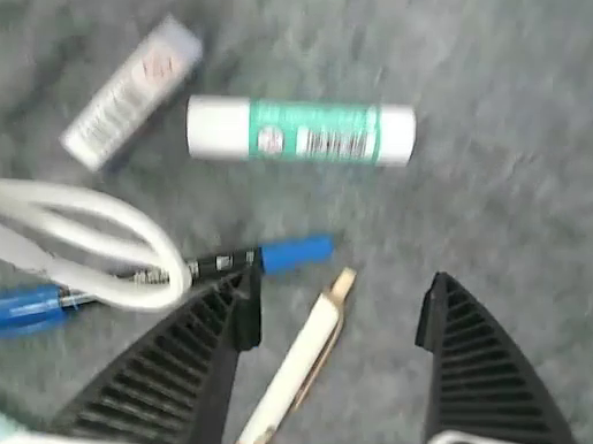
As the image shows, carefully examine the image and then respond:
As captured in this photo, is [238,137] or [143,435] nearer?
[143,435]

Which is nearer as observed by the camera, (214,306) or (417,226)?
(214,306)

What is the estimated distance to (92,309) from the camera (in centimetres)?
20.7

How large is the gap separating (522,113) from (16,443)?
7.91 inches

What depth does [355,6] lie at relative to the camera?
0.684ft

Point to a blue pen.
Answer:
(228,262)

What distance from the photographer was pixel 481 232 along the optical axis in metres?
0.206

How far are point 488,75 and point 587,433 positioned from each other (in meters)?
0.148

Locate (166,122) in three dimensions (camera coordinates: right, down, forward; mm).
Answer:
(-52, -40, 206)

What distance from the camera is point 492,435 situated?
0.268ft

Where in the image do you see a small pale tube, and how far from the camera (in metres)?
(130, 93), 0.193 metres

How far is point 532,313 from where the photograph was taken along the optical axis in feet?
0.677

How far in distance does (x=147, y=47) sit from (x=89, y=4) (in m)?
0.036

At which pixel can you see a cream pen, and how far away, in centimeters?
[288,380], 19.9 centimeters

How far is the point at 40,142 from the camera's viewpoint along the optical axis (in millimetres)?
205

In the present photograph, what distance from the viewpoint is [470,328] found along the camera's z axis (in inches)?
4.25

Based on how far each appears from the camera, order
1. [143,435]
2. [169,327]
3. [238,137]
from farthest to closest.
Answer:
1. [238,137]
2. [169,327]
3. [143,435]

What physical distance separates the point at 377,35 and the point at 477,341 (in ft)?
0.474

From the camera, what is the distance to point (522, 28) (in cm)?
21.0

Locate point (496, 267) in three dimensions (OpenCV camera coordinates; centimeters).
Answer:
(8.0, 1.8, 20.6)
